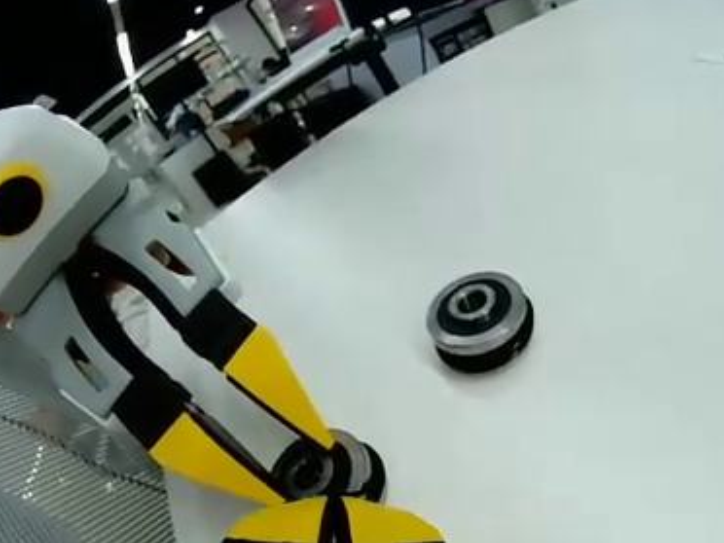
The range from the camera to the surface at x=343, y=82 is 213 cm.
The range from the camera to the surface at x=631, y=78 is 30 cm.
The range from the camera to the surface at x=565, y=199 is 21 cm.
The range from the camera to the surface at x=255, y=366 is 13 cm.
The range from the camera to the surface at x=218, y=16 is 423 cm.
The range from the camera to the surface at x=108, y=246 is 14 cm.
